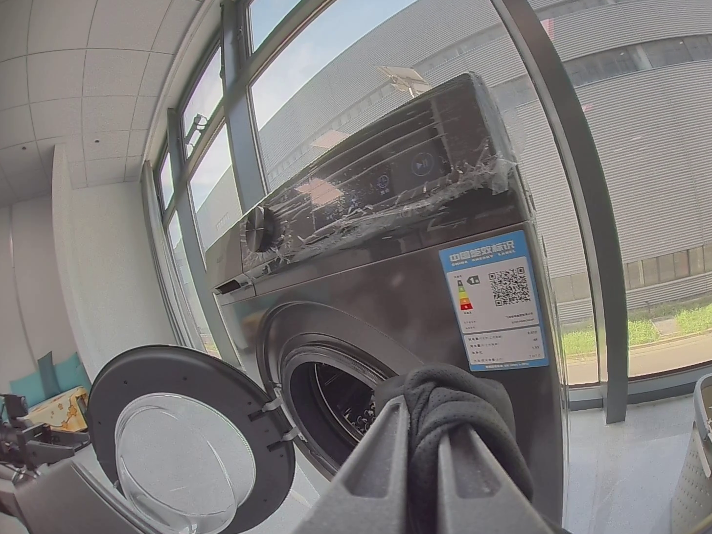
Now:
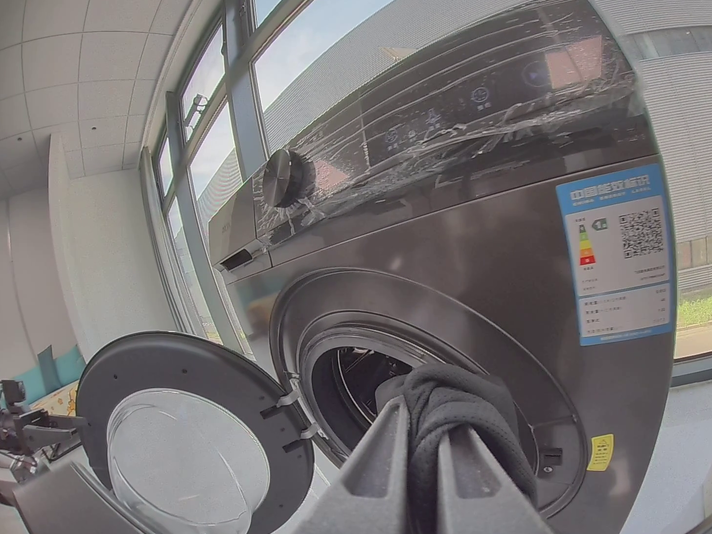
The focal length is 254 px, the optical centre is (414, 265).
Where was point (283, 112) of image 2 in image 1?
[280, 129]
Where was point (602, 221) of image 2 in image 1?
[475, 278]
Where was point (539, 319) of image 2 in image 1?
[438, 348]
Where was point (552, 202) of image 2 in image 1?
[437, 263]
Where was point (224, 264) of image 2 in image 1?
[219, 289]
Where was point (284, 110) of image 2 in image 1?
[281, 127]
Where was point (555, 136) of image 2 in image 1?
[435, 214]
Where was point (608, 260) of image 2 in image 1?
[482, 307]
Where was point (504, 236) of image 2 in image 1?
[406, 286]
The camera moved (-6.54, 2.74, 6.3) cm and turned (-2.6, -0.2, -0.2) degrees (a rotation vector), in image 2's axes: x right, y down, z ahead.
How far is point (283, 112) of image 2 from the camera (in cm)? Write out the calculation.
In image 1: (280, 129)
Lens distortion: too large to triangulate
Estimated depth ~ 111.4 cm
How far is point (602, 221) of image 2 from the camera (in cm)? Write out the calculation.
In image 1: (475, 278)
Lens distortion: too large to triangulate
Estimated depth ~ 13.1 cm
